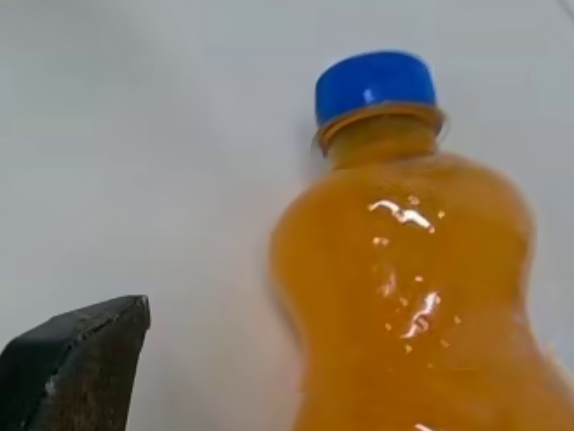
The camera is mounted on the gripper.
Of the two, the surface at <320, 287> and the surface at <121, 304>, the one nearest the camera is the surface at <121, 304>.
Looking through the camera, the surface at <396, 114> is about 0.162 meters away.
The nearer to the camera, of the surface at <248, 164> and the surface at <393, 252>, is the surface at <393, 252>.
